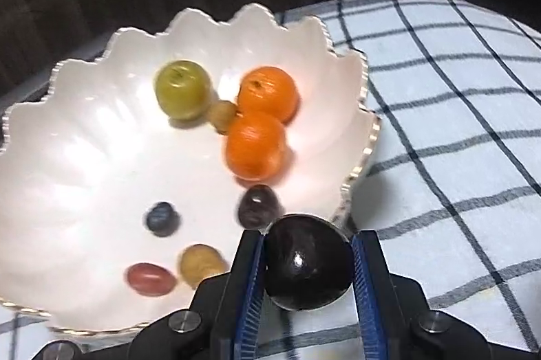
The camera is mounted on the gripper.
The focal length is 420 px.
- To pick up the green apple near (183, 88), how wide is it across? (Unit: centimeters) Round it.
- Around 4 centimeters across.
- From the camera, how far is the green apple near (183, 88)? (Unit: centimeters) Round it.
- Estimated at 31 centimeters.
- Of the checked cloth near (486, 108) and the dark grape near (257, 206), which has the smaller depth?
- The dark grape.
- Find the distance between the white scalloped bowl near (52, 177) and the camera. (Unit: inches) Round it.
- Approximately 11 inches.
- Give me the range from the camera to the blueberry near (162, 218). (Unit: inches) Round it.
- About 10 inches.
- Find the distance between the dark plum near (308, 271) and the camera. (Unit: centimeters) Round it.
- It's roughly 11 centimeters from the lens.
